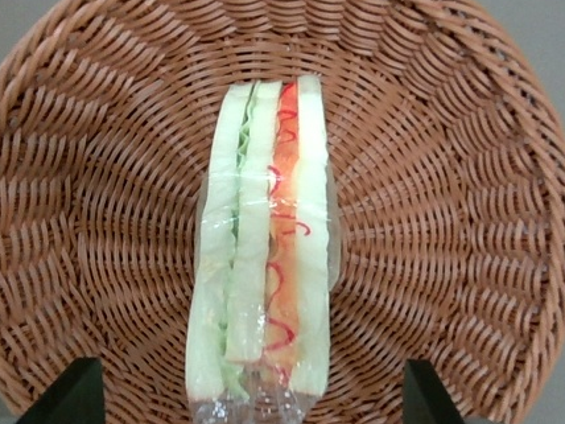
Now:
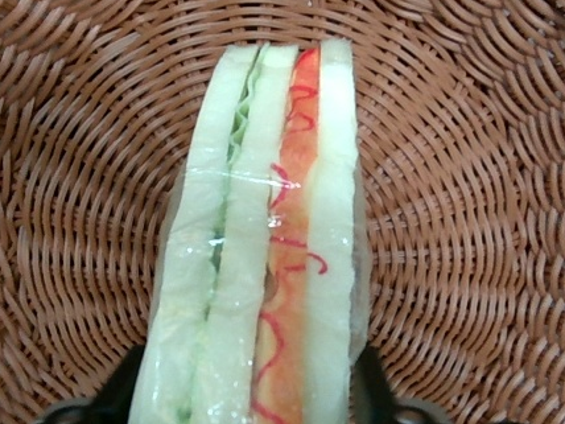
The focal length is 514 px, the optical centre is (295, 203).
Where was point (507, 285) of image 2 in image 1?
[457, 250]
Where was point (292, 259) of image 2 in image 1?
[286, 227]
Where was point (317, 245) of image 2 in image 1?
[302, 216]
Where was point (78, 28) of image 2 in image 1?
[118, 80]
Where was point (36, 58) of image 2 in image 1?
[88, 104]
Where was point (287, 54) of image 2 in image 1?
[274, 88]
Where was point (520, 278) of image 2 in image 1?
[467, 244]
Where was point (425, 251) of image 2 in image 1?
[390, 227]
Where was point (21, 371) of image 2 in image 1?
[86, 346]
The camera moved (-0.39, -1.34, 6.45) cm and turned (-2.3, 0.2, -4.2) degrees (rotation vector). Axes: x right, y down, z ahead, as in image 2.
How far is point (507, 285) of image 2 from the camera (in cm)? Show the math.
In image 1: (457, 250)
Lens distortion: small
Corrected for the turn = (457, 250) rotated by (2.3, -0.2, 4.2) degrees = (451, 241)
Parallax in x = 451 - 507 = -56 px
Pixels from centre = 451 - 295 = 156 px
Depth = (focal length × move right - pixels from centre × move ahead) / parallax = (514 × (-0.39) - 156 × 6.45) / (-56) = (-200.46 - 1006.2) / (-56) = -1206.66 / (-56) = 21.5 cm
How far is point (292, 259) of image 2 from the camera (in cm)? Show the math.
In image 1: (286, 227)
Lens distortion: small
Corrected for the turn = (286, 227) rotated by (2.3, -0.2, 4.2) degrees = (283, 206)
Parallax in y = 206 - 259 = -53 px
Pixels from centre = 206 - 203 = 3 px
Depth = (focal length × move down - pixels from centre × move ahead) / parallax = (514 × (-1.34) - 3 × 6.45) / (-53) = (-688.76 - 19.35) / (-53) = -708.11 / (-53) = 13.4 cm
